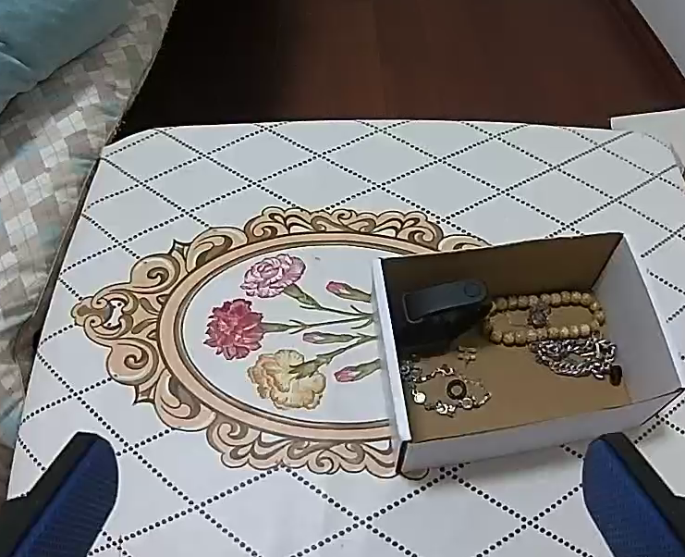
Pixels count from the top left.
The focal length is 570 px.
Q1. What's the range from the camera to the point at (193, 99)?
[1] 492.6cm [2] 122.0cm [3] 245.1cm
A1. 2

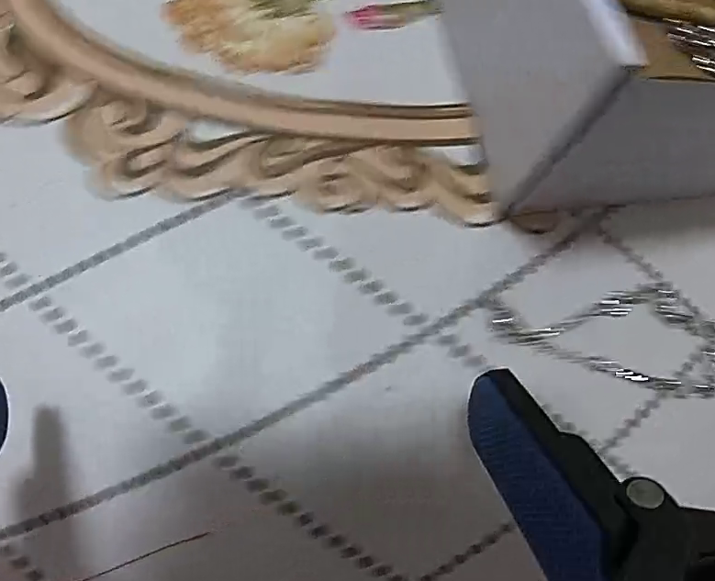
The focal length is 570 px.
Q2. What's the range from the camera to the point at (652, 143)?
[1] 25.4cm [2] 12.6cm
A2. 2

